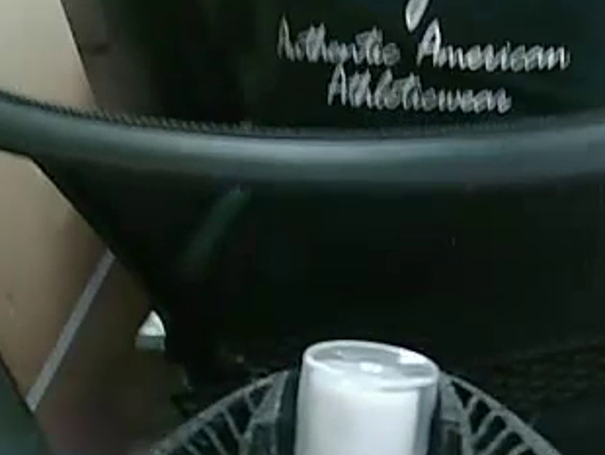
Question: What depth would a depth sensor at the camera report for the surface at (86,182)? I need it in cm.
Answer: approximately 60.0 centimeters

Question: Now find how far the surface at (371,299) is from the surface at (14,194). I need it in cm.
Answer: approximately 85.6 centimeters

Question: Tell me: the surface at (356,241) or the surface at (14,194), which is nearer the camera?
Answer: the surface at (356,241)

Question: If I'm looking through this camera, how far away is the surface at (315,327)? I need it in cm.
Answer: approximately 64.8 centimeters

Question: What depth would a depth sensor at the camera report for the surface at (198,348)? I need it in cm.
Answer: approximately 73.6 centimeters

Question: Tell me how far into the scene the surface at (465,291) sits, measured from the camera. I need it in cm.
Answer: approximately 58.8 centimeters

